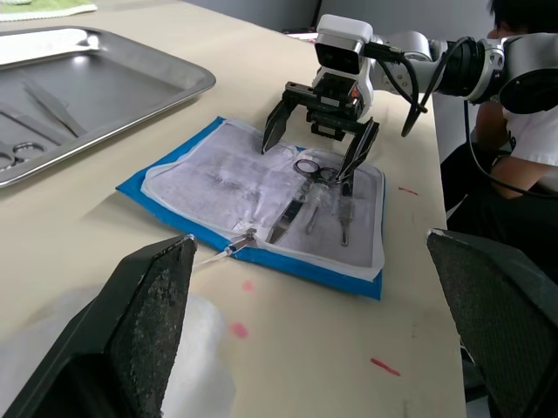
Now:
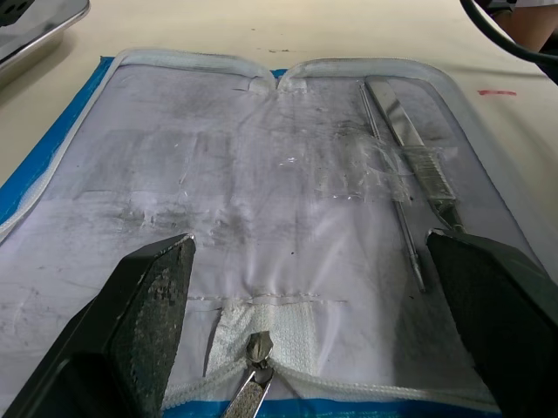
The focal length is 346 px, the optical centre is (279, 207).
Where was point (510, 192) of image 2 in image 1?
[377, 225]
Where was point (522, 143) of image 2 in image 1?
[400, 214]
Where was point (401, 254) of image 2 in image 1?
[316, 225]
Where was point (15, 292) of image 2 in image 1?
[171, 187]
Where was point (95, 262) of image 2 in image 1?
[200, 188]
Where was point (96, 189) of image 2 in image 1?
[205, 166]
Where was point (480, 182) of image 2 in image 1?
[367, 218]
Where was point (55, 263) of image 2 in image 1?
[185, 184]
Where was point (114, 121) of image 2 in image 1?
[217, 144]
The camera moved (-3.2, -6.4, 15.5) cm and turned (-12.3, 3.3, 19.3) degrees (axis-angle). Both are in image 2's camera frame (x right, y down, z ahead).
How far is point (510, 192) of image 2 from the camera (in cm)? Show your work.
Match in image 1: (377, 225)
Lens distortion: small
Without the rotation = (377, 225) rotated by (12.3, -3.3, -19.3) degrees = (346, 121)
Disparity in x = 346 - 510 = -164 px
Pixels from centre = 346 - 279 = 67 px
Depth = (focal length × move right - pixels from centre × move ahead) / disparity = (346 × (-3.2) - 67 × 15.5) / (-164) = (-1107.2 - 1038.5) / (-164) = -2145.7 / (-164) = 13.1 cm
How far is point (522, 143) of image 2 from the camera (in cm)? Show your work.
Match in image 1: (400, 214)
Lens distortion: small
Without the rotation = (400, 214) rotated by (12.3, -3.3, -19.3) degrees = (365, 103)
Disparity in x = 365 - 522 = -157 px
Pixels from centre = 365 - 279 = 86 px
Depth = (focal length × move right - pixels from centre × move ahead) / disparity = (346 × (-3.2) - 86 × 15.5) / (-157) = (-1107.2 - 1333) / (-157) = -2440.2 / (-157) = 15.5 cm
